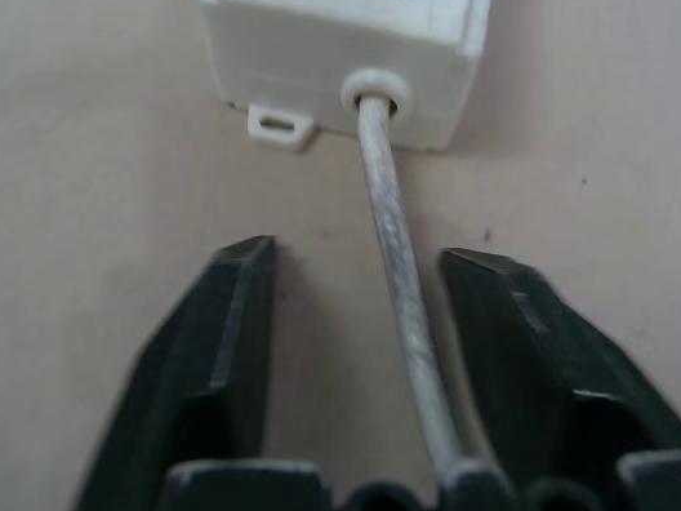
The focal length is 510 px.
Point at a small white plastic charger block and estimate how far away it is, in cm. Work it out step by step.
Pixel: (370, 5)
Opposite edges: (208, 26), (485, 26)
Apparent span = 485 - 208 = 277 px
Physical span ≈ 6.1 cm
Depth = focal length · physical span / apparent span = 510 · 6.1 / 277 = 11.2 cm
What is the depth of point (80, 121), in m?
0.130
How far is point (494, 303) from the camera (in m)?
0.077
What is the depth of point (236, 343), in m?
0.066
